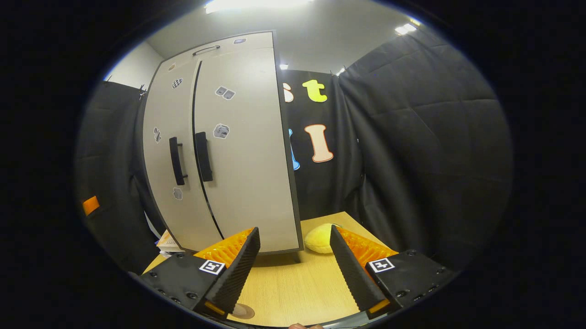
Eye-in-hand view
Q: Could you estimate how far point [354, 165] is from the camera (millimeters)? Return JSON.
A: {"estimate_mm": 1072}
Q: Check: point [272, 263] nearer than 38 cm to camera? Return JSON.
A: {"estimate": false}
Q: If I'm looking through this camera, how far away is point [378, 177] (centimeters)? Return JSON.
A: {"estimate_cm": 90.4}
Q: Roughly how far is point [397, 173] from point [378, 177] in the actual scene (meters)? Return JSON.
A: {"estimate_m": 0.172}
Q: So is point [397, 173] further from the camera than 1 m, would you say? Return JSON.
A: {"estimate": false}
